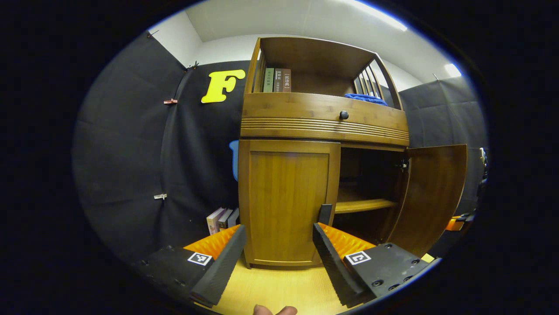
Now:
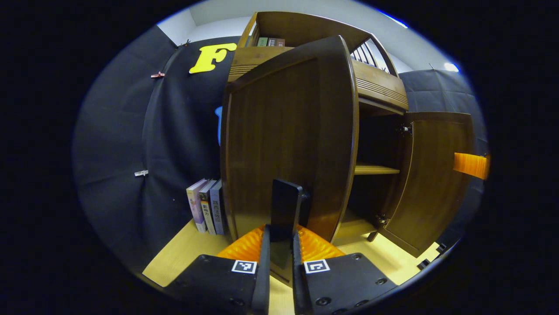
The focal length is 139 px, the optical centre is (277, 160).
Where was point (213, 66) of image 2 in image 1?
[224, 97]
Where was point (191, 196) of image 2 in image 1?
[211, 223]
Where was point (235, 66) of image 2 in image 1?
[245, 117]
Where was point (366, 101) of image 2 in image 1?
[365, 146]
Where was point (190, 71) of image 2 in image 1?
[202, 100]
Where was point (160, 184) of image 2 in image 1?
[179, 207]
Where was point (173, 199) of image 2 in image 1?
[190, 220]
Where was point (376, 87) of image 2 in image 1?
[375, 129]
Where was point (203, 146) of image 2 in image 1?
[219, 176]
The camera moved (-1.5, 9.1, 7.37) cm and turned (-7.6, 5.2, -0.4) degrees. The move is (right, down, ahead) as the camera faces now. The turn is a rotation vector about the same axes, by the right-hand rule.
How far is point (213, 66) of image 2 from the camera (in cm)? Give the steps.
Match in image 1: (224, 97)
Lens distortion: too large to triangulate
Depth ≈ 59.9 cm
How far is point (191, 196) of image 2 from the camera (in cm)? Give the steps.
Match in image 1: (211, 223)
Lens distortion: too large to triangulate
Depth ≈ 43.5 cm
